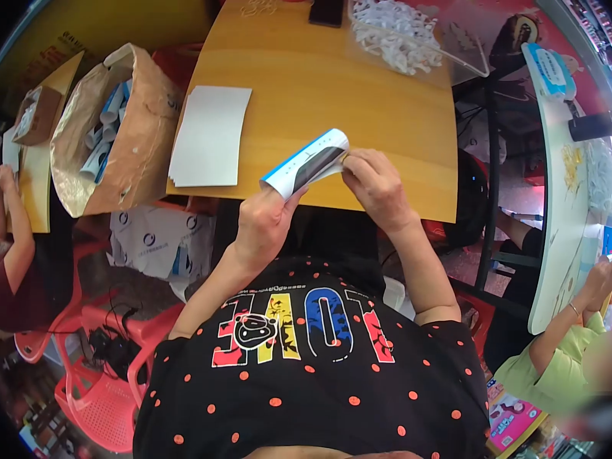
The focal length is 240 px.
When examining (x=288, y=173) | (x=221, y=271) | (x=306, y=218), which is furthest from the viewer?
(x=306, y=218)

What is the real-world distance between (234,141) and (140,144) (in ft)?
0.596

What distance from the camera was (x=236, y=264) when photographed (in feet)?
0.978

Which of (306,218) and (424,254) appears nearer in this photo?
(424,254)

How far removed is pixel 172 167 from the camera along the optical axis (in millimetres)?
370

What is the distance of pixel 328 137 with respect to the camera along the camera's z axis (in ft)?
0.926

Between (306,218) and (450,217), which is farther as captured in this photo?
(306,218)

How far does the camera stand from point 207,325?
0.819 ft

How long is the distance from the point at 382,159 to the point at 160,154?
1.417 ft

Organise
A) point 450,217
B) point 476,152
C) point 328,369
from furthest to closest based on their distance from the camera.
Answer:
point 476,152 > point 450,217 > point 328,369

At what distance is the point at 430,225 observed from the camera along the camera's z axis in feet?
1.845

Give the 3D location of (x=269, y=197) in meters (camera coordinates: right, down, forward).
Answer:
(-0.040, -0.035, 0.257)

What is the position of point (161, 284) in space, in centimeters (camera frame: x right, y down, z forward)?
(-74.6, 28.3, 102.5)

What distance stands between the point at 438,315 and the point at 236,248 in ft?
1.047

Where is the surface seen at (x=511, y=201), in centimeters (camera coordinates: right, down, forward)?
(131.6, -18.0, 107.1)

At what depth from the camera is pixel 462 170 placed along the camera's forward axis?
0.528 m

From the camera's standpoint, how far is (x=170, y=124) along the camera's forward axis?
0.409m

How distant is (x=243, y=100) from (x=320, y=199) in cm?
23.5

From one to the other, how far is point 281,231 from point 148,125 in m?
0.333

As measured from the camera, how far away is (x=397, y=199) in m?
0.280

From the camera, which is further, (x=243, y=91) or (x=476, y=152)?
(x=476, y=152)

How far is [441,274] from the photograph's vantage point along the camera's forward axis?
336 millimetres

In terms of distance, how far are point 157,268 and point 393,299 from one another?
775 millimetres
